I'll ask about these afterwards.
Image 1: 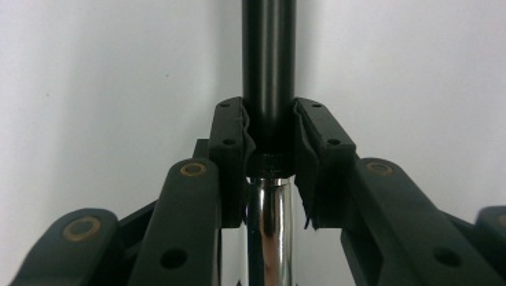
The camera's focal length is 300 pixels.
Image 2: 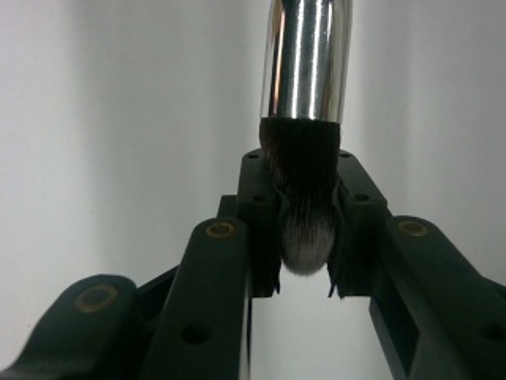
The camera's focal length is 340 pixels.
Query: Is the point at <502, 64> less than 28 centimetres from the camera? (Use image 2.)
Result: yes
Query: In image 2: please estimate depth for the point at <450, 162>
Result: About 18 centimetres.
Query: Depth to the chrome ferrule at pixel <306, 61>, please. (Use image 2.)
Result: Roughly 8 centimetres.
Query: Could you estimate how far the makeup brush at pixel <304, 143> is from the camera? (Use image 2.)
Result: Close to 8 centimetres.
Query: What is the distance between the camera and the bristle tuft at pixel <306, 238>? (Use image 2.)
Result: Close to 9 centimetres.
